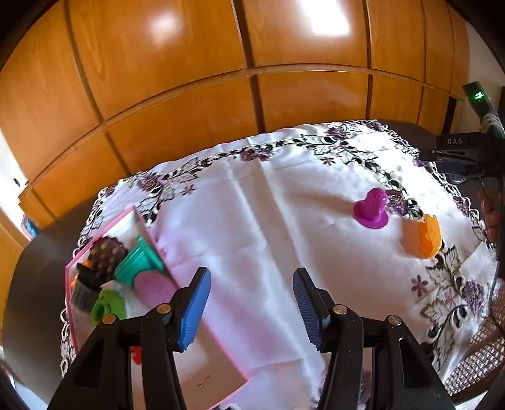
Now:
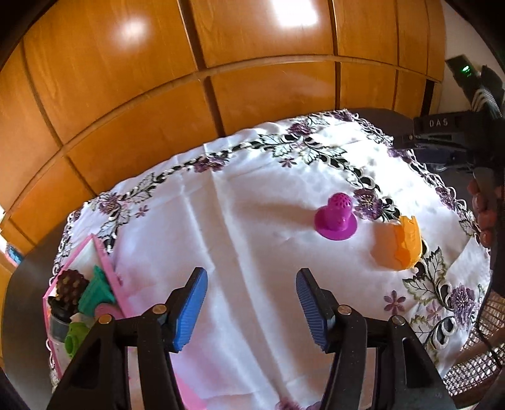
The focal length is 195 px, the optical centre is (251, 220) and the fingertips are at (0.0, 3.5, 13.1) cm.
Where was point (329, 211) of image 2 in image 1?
[367, 203]
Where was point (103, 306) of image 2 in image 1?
[145, 273]
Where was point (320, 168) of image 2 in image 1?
[356, 169]
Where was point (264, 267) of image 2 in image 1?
[312, 245]
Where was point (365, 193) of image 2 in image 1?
[394, 193]
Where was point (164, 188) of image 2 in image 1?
[210, 171]
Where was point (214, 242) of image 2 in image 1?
[266, 221]
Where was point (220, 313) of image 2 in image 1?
[273, 282]
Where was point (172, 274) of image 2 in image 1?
[223, 247]
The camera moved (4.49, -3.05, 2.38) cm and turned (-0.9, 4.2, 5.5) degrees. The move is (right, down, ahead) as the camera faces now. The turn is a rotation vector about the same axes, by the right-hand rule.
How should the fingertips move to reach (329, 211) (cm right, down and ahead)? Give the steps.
In image 1: (367, 203)
Lens distortion: too large to triangulate
Estimated depth ≈ 20.9 cm
Right of the camera ≈ 8.9 cm
Down from the camera ≈ -1.0 cm
From the fingertips = (right, down, depth) - fingertips = (8.9, -1.0, 20.9) - (0.0, 3.5, 13.1) = (8.9, -4.5, 7.8) cm
Between the fingers? no
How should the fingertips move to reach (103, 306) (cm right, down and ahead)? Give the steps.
In image 1: (145, 273)
Lens distortion: too large to triangulate
Estimated depth ≈ 15.8 cm
Right of the camera ≈ -17.0 cm
Down from the camera ≈ 9.9 cm
From the fingertips = (right, down, depth) - fingertips = (-17.0, 9.9, 15.8) - (0.0, 3.5, 13.1) = (-17.0, 6.4, 2.7) cm
Between the fingers? no
